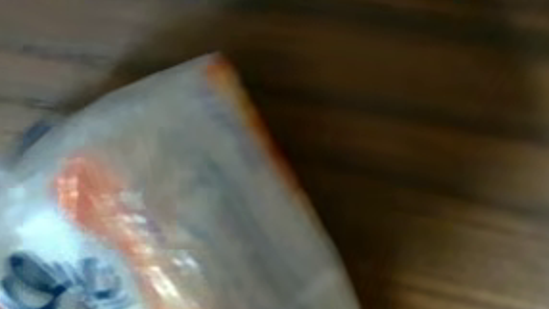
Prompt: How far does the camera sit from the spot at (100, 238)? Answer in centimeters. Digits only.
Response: 8

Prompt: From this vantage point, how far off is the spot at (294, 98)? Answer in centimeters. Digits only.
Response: 8

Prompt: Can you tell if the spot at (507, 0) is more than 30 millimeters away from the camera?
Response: Yes.

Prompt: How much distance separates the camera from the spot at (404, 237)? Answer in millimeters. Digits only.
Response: 79

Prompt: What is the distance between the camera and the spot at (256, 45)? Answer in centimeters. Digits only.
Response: 8

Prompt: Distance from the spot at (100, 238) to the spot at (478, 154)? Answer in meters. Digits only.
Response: 0.05

